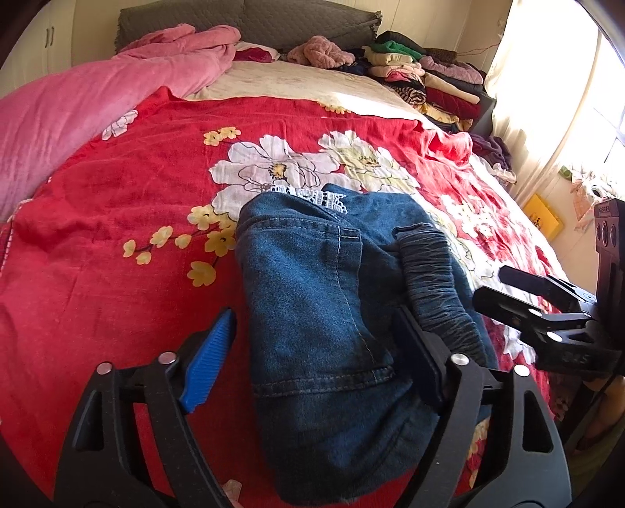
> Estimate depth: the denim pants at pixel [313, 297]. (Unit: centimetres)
11.2 centimetres
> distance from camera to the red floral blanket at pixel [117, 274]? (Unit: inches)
5.8 inches
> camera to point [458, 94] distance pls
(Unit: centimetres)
122.5 centimetres
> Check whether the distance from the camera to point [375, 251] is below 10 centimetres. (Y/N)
N
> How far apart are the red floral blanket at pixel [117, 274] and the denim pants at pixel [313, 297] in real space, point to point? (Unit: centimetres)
16.1 centimetres
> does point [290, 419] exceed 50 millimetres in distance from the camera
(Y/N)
Y
